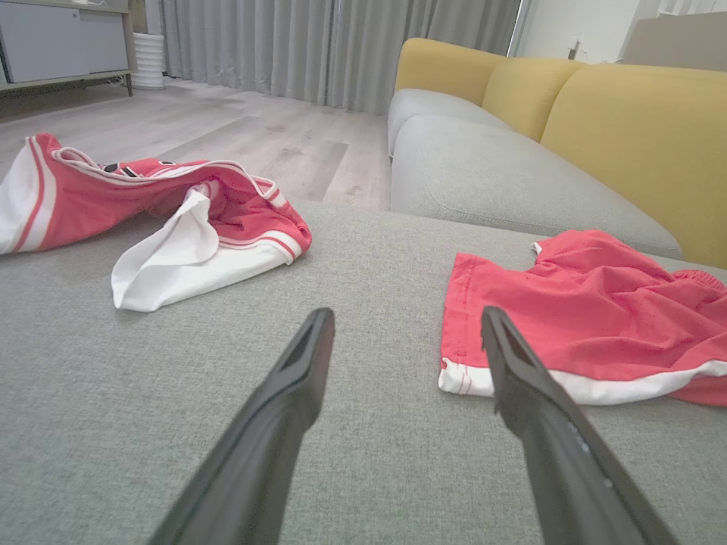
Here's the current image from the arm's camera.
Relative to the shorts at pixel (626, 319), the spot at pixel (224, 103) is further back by 2.66m.
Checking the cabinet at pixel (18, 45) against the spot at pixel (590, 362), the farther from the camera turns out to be the cabinet at pixel (18, 45).
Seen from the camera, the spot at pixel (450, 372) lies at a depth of 0.22m.
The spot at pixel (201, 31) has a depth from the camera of 3.41m.
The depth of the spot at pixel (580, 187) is 0.80m.
